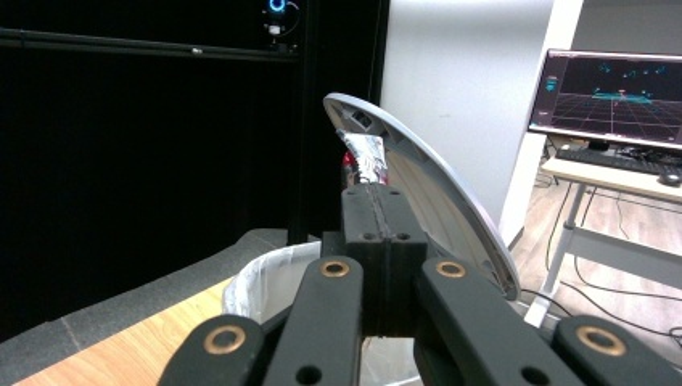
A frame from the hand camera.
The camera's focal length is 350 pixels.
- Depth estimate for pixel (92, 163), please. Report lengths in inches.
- approximately 47.4 inches
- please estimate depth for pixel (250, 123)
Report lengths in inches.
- approximately 65.9 inches
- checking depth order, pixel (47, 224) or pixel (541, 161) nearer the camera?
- pixel (47, 224)
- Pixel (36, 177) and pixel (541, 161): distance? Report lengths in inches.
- approximately 94.7 inches
